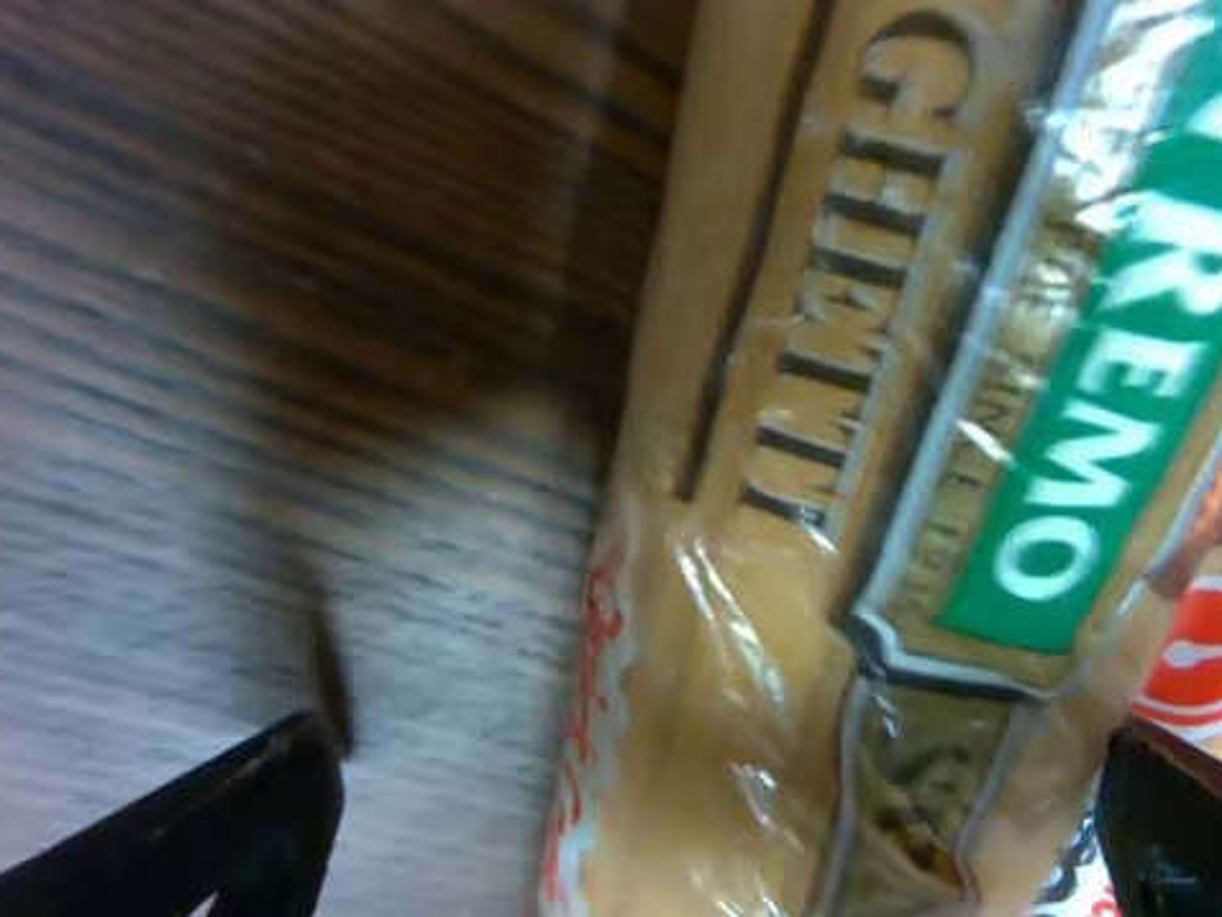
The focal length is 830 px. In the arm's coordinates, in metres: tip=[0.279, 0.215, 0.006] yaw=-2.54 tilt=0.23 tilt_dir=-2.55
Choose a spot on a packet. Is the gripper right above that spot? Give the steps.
Packet: at (931, 462)
Going straight down, the gripper lands at: (713, 762)
Offset right in the image ~ 0.015 m
Offset up in the image ~ 0.042 m
Image right, in the arm's axes = (cos(yaw), sin(yaw)) = (cos(-2.54), sin(-2.54)) = (-0.824, -0.566)
Image up, in the arm's axes = (-sin(yaw), cos(yaw)) = (0.566, -0.824)
Move = offset right * image right + offset up * image up = 0.015 * (-0.824, -0.566) + 0.042 * (0.566, -0.824) = (0.011, -0.043) m
Goal = tip + move = (0.279, 0.215) + (0.011, -0.043) = (0.290, 0.172) m
Length of the move = sqrt(0.011**2 + (-0.043)**2) = 0.044 m
Lined up (within 0.02 m)? 0.044 >= 0.02, so no
